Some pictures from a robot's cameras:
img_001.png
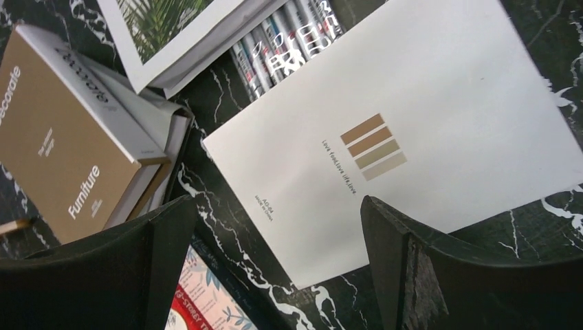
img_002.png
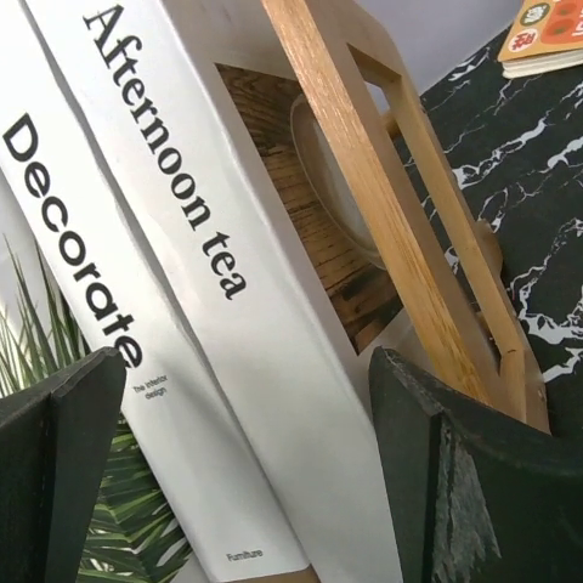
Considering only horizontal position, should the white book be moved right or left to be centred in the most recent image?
right

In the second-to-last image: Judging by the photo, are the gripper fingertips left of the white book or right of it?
left

